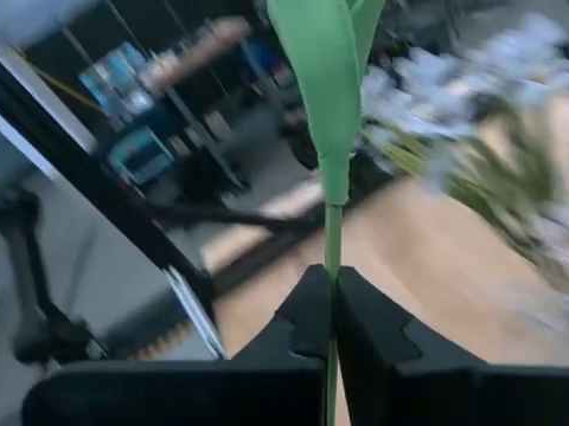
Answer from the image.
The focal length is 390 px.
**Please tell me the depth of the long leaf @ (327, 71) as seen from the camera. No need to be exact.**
Somewhere near 0.09 m.

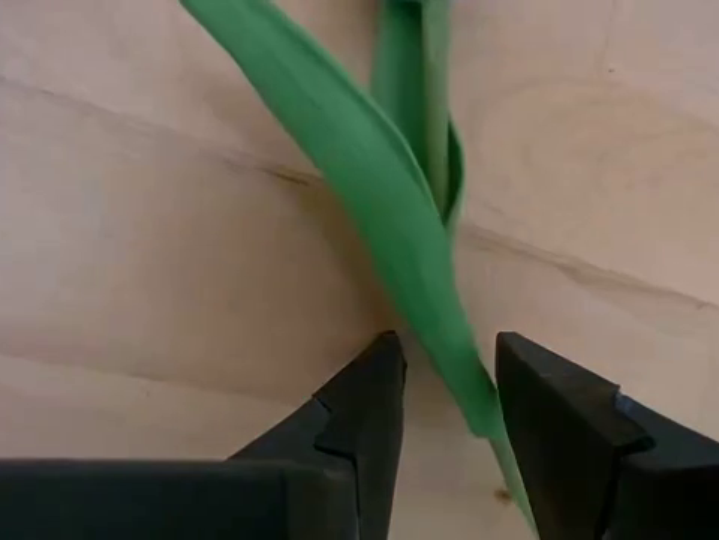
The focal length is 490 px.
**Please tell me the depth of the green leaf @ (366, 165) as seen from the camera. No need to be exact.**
Somewhere near 0.09 m.

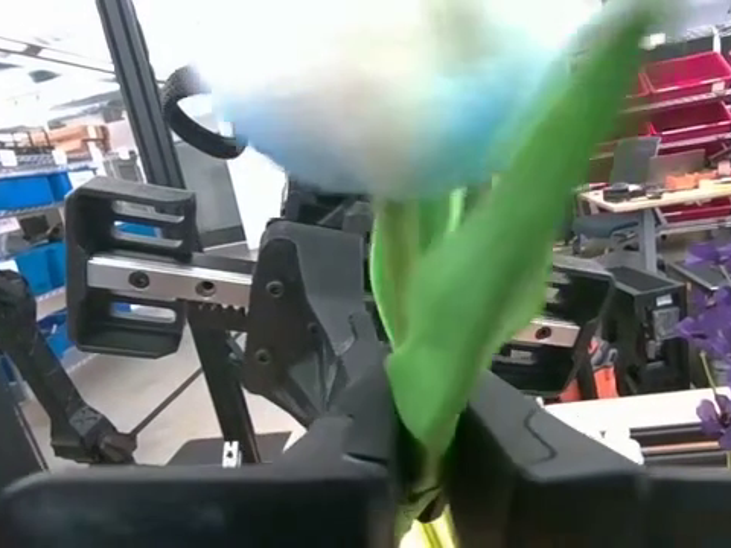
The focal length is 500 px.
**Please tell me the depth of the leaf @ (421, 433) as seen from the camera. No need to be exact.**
Somewhere near 0.07 m.

